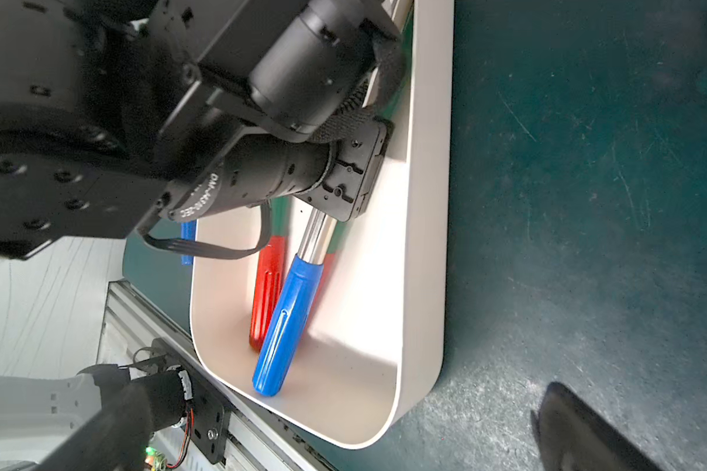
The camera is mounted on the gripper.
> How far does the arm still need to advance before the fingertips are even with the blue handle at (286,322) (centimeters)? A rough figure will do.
Estimated 19 cm.
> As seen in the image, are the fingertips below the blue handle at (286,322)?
Yes.
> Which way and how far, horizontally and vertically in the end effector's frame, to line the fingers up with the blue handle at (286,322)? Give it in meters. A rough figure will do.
It's 0.04 m to the left and 0.16 m down in the gripper's frame.
